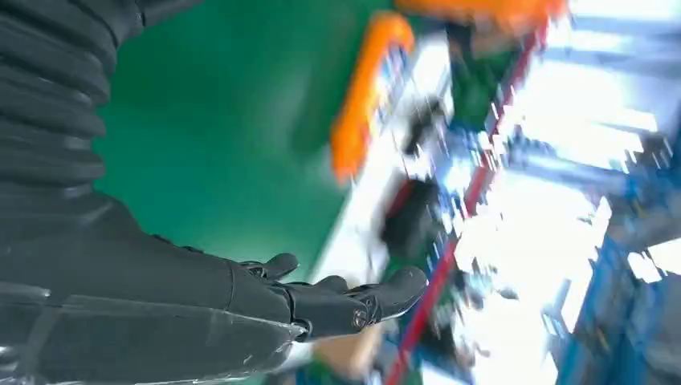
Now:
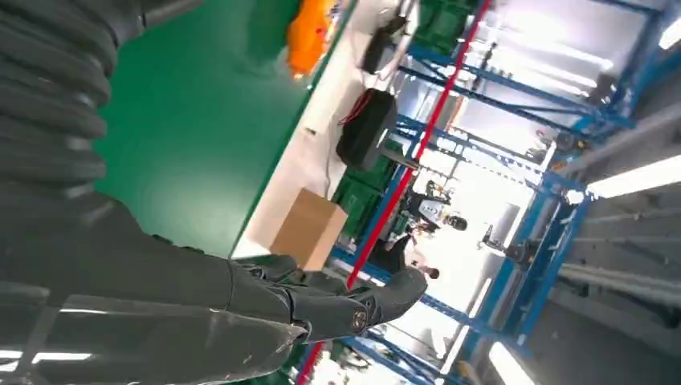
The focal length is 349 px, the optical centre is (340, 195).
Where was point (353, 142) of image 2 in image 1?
[396, 225]
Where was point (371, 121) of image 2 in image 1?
[413, 203]
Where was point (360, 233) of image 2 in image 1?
hidden
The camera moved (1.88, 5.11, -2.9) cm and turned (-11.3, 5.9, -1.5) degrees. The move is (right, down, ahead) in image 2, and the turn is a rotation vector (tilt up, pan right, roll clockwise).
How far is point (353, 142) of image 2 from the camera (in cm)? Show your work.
Same point in image 1: (396, 225)
Lens distortion: small
With the camera's turn undone = (396, 225) rotated by (11.3, -5.9, 1.5) degrees = (360, 157)
Parallax in y = 157 - 142 = 15 px
Pixels from centre = 157 - 195 = -38 px
Depth = (focal length · move down - pixels from centre · move ahead) / parallax = (349 · 5.11 - (-38) · (-2.9)) / 15 = (1783.39 - 110.2) / 15 = 1673.19 / 15 = 111.5 cm
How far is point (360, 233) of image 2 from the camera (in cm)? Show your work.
Same point in image 1: hidden, so can't triangulate
Depth ≈ 259.3 cm
